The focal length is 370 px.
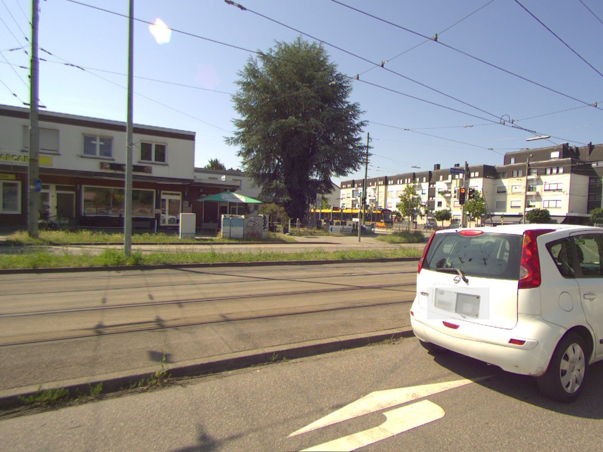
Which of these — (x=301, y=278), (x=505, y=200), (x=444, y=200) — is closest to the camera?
(x=301, y=278)

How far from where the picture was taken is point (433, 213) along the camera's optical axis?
7518cm

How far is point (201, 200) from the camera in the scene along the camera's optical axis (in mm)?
30796

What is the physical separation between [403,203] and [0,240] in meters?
67.7

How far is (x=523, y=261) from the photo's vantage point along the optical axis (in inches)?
127

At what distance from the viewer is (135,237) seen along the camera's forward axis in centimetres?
1979

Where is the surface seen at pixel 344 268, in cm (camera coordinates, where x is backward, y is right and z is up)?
(-1069, 126, -119)

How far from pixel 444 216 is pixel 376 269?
225 feet

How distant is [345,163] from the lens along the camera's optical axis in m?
37.7

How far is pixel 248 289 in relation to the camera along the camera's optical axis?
24.8 ft

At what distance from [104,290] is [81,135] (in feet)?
69.8

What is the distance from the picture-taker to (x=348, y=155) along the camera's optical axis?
3670 cm

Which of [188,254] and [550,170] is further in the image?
[550,170]

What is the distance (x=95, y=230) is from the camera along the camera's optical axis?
872 inches

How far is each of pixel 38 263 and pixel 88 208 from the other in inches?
759

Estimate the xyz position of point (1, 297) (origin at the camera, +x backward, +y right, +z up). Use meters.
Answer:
(-6.32, -4.85, -1.11)

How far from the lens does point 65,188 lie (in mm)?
26384

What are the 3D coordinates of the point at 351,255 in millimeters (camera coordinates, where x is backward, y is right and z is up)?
(-13085, 1796, -1010)

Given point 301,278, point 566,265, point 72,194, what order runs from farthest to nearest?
point 72,194
point 301,278
point 566,265

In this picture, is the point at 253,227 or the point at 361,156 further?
the point at 361,156

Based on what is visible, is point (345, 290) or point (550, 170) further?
point (550, 170)

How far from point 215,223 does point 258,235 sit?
374cm

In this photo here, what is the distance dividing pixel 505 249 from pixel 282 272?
7.02 meters
